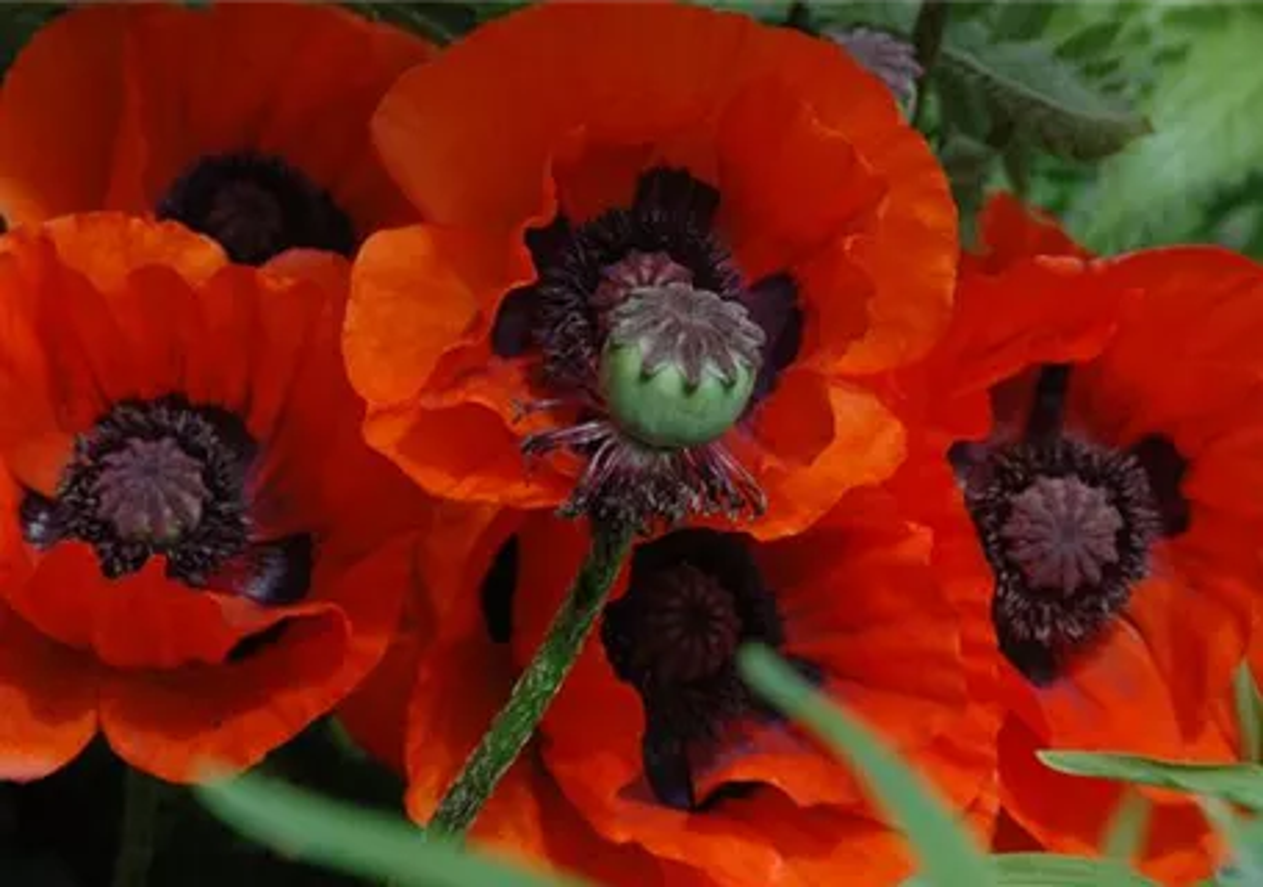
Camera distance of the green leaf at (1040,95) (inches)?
37.1 in
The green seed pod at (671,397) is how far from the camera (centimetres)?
72.3 cm
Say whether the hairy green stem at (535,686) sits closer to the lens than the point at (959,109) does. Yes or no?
yes
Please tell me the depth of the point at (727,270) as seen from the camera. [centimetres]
83.6 cm
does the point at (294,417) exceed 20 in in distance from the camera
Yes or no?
yes
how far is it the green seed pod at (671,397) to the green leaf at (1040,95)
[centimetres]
24.5 cm
